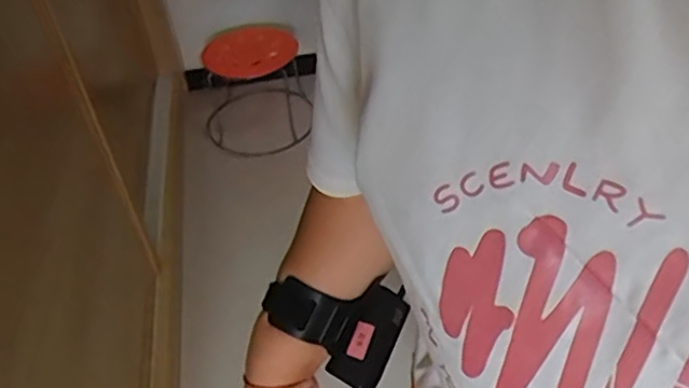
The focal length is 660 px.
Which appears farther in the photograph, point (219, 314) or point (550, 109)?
point (219, 314)

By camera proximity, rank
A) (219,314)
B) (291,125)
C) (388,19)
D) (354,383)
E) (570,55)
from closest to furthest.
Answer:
(570,55)
(388,19)
(354,383)
(219,314)
(291,125)

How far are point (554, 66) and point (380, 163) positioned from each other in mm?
68

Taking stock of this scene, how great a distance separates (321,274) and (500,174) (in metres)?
0.261

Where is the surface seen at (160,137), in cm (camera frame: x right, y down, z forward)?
(-49.3, -15.1, 178.0)

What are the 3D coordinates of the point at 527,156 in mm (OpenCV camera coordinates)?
(59, -12, 211)

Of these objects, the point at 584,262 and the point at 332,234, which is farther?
the point at 332,234

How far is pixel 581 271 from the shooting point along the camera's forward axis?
211mm

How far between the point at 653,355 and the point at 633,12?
0.344 ft

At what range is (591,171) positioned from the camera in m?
0.206

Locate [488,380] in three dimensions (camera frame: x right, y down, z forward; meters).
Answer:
(0.053, 0.068, 0.237)

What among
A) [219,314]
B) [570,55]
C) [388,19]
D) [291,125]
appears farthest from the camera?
[291,125]

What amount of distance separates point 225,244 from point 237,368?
0.328 m

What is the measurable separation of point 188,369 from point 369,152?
4.622 feet

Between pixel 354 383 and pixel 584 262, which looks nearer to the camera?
pixel 584 262

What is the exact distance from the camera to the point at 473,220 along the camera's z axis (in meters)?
0.223

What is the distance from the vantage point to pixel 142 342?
1.399m

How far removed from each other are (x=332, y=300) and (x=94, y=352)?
37.68 inches

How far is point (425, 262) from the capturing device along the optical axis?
237mm

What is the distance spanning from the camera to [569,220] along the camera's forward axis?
0.691 feet

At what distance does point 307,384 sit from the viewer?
1.566 feet

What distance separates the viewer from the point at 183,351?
5.013 ft

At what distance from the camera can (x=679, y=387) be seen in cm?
20.1
